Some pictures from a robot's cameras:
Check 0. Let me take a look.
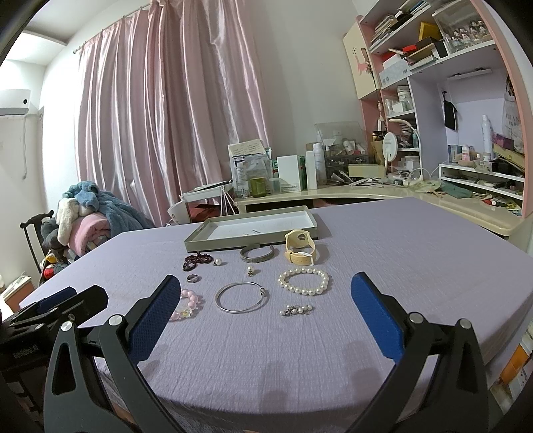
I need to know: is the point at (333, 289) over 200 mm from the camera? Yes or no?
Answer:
Yes.
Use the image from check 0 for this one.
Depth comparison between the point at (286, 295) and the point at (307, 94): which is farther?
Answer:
point at (307, 94)
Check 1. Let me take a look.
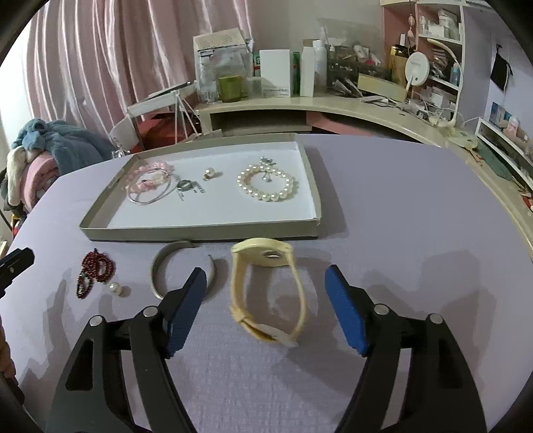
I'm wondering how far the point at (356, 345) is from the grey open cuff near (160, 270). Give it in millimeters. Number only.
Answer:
177
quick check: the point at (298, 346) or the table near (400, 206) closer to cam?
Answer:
point at (298, 346)
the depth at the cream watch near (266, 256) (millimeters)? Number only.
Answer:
160
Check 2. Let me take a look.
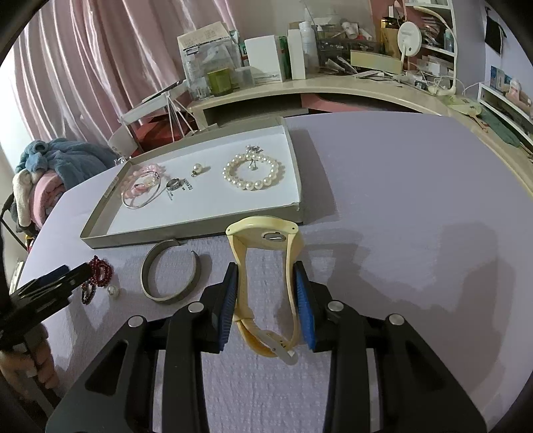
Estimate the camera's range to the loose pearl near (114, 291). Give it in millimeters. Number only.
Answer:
160
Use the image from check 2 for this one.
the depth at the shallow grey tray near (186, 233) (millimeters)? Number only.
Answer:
186
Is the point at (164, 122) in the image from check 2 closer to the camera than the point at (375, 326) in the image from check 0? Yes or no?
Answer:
No.
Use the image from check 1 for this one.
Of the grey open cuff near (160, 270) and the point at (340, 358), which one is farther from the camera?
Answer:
grey open cuff near (160, 270)
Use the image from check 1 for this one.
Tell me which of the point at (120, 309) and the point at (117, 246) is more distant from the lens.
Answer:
point at (117, 246)
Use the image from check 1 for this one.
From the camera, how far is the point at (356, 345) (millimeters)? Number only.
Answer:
64
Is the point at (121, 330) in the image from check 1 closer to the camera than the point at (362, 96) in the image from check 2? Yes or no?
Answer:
Yes.
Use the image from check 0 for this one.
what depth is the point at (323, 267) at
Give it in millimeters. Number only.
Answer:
314
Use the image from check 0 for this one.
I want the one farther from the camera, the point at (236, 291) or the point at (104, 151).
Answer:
point at (104, 151)
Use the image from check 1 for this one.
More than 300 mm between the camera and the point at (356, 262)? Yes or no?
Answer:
No.
